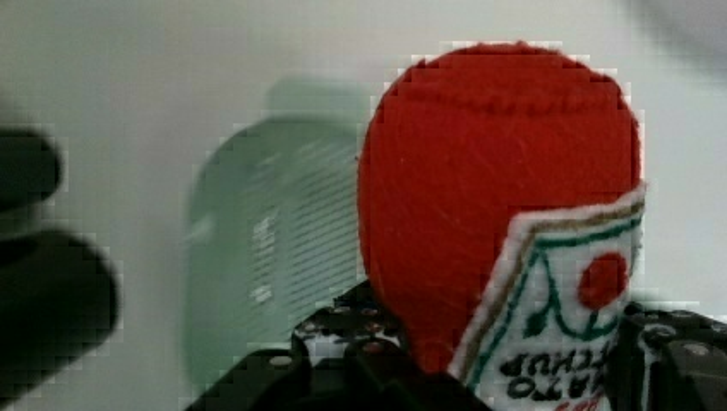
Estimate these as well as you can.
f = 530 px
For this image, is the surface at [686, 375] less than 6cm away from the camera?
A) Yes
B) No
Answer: B) No
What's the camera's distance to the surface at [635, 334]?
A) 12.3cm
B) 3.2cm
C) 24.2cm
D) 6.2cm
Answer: A) 12.3cm
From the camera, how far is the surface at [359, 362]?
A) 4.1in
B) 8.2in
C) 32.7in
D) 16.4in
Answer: A) 4.1in
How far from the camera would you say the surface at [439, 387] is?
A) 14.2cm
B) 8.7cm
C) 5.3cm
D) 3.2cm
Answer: B) 8.7cm
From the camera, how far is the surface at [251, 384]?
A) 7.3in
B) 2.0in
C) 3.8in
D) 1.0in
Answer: C) 3.8in
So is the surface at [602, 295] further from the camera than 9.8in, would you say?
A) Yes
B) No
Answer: B) No
